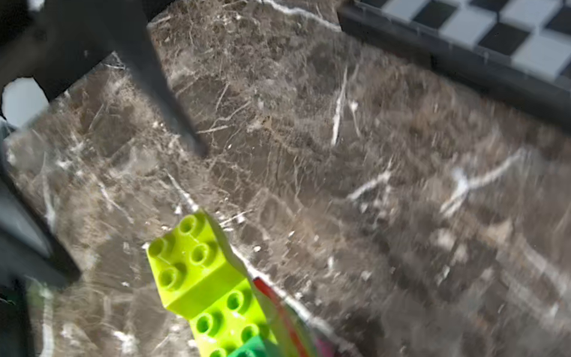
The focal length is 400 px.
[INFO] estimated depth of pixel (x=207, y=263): 166 millimetres
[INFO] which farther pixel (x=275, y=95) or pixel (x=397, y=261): Pixel (x=275, y=95)
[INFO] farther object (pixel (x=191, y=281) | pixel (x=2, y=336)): Pixel (x=2, y=336)
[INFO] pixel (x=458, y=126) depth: 320 millimetres
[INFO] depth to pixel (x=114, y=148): 472 millimetres
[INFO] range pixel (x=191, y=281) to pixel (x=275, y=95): 277 millimetres
